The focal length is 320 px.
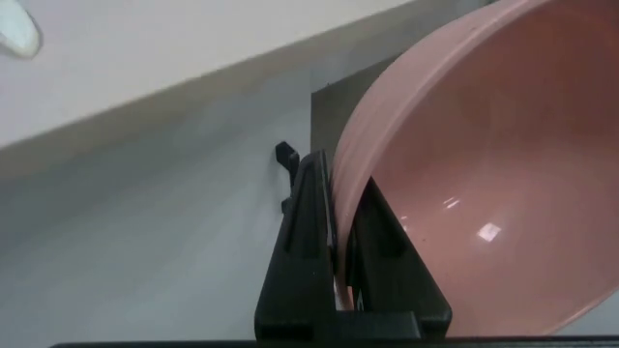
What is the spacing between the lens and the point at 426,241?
0.15 meters

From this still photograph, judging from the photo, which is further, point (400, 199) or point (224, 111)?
point (224, 111)

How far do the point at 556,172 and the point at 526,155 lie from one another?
0.051 ft

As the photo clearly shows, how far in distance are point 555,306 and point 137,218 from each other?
252 millimetres

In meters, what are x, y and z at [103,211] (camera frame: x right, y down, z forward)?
(-0.134, 0.022, 0.205)

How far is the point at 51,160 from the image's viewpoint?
16.3 centimetres

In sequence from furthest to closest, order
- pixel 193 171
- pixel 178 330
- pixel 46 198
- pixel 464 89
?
pixel 178 330
pixel 193 171
pixel 46 198
pixel 464 89

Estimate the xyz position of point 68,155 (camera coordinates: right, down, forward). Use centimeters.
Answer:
(-12.8, -1.2, 16.7)

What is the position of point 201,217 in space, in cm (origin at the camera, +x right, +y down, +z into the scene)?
(-9.3, 3.4, 27.5)

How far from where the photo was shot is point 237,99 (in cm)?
22.4

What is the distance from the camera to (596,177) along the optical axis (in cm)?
13.8

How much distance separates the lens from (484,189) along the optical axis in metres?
0.15

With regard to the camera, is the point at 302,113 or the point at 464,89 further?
the point at 302,113

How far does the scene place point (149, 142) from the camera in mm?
197

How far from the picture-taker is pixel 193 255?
0.980 feet

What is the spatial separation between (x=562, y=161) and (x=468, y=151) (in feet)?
0.14

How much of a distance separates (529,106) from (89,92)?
201mm

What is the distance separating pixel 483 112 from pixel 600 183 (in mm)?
61

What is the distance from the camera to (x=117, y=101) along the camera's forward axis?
161 millimetres

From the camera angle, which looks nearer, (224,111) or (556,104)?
(556,104)

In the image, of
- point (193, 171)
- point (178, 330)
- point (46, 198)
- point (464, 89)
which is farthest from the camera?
point (178, 330)

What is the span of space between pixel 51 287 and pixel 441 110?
0.27m

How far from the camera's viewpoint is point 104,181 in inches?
7.61
